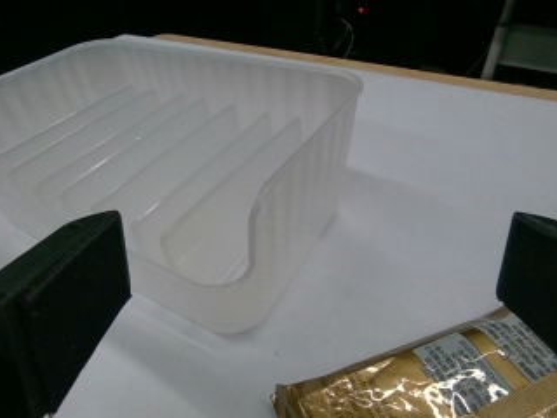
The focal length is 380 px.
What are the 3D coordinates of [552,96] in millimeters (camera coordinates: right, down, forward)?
(280, -114, 383)

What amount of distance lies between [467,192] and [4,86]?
0.329 metres

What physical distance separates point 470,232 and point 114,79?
0.289 metres

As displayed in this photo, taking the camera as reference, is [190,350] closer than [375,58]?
Yes

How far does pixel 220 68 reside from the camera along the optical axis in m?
0.254

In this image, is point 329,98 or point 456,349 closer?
point 456,349

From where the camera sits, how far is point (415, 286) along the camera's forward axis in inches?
8.45

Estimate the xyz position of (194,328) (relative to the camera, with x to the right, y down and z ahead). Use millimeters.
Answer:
(-45, 64, 203)

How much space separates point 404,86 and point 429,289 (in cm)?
27.3

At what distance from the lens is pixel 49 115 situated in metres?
0.274

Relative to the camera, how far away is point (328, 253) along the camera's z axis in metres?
0.237

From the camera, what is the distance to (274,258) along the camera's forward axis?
0.575 feet

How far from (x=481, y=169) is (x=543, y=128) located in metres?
0.096

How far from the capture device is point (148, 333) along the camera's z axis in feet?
0.666

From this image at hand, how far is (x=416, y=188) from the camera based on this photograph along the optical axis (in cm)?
27.9

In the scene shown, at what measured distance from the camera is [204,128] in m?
0.278

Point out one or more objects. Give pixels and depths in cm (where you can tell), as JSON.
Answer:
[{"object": "packet", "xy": [448, 384], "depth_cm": 14.7}, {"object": "tray", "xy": [171, 157]}]

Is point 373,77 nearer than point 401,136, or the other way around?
point 401,136
